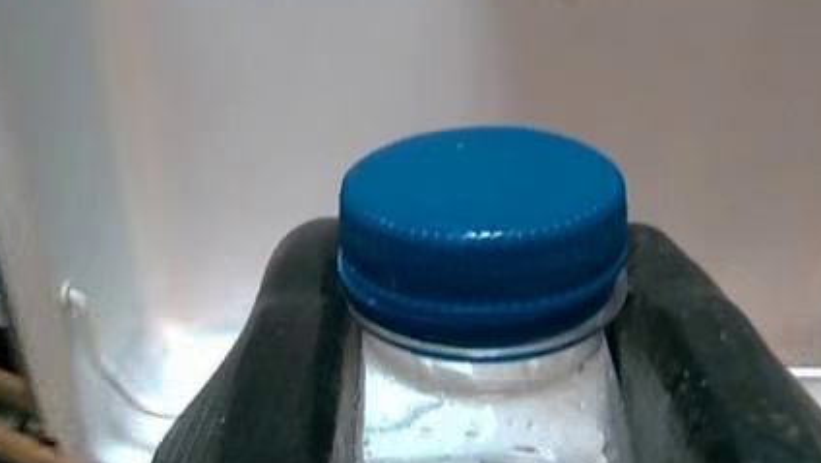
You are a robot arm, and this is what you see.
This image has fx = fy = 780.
Before I do anything, I need to know how wide the blue cap is. In cm, please. Roughly is fine. Don't use digits.
three centimetres
